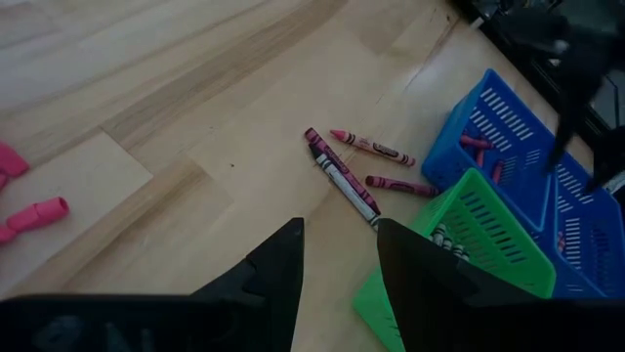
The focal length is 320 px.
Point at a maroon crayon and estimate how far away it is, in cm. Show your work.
Pixel: (311, 135)
Edges: (306, 130), (378, 207)
Size in the image = √((378 − 306)² + (207 − 130)²) = 105 px
Actual size ≈ 8.7 cm
Distance from the camera = focal length × actual size ÷ size in the image = 320 × 8.7 ÷ 105 = 26.5 cm
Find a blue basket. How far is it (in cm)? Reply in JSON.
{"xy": [491, 113], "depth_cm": 36.5}
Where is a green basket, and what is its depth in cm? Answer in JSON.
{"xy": [484, 229], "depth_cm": 27.3}
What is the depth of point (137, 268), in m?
0.174
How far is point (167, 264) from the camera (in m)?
0.182
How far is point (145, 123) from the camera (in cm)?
20.7
